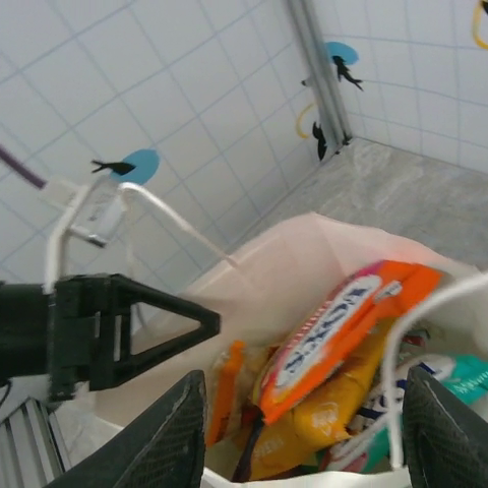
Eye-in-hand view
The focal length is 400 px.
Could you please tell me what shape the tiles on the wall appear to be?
The wall tiles appear to be roughly square.
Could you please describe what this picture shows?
A black gripper is beside an open, pale bag with handles that holds several colourful packets, with white tiled walls and a grey surface behind it.
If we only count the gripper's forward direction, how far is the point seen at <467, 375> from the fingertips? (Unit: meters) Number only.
0.105
